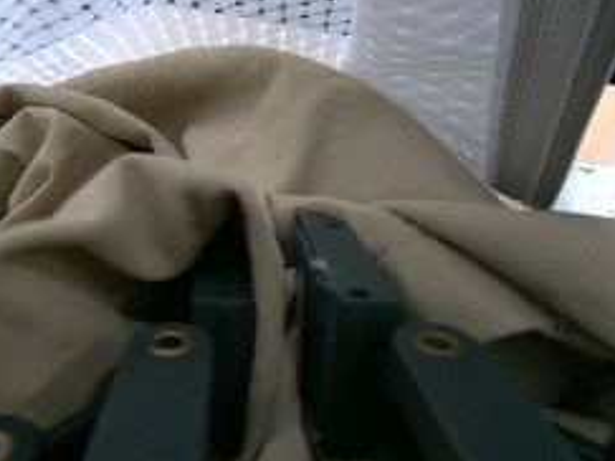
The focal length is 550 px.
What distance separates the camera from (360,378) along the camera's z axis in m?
0.077

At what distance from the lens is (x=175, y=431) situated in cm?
5.4

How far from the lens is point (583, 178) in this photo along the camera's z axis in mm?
306

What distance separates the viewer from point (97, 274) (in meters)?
0.085

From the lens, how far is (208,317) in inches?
3.00

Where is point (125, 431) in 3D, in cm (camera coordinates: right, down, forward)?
(-1.8, 2.0, 5.3)

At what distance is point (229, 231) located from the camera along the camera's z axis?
0.094 metres

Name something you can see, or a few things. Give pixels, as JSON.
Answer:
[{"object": "beige garment", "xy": [69, 231]}]

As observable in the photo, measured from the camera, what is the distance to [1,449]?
0.052 meters

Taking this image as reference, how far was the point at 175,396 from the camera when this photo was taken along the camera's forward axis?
5.9 centimetres
